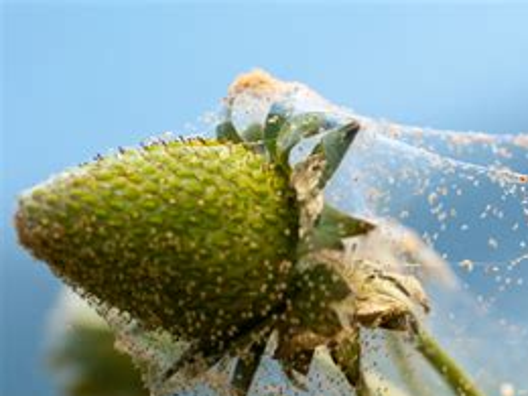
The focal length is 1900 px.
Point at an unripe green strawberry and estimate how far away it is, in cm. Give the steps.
Position in the image: (171, 234)
Edge pixels: (17, 220), (295, 246)
Size in pixels = √((295 - 17)² + (246 - 220)²) = 279 px
True size ≈ 2.1 cm
Depth = focal length × true size / size in pixels = 1900 × 2.1 / 279 = 14.3 cm
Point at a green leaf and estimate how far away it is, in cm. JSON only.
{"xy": [336, 149], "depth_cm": 15.2}
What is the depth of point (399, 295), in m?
0.154
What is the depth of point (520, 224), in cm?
15.3
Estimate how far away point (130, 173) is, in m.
0.145
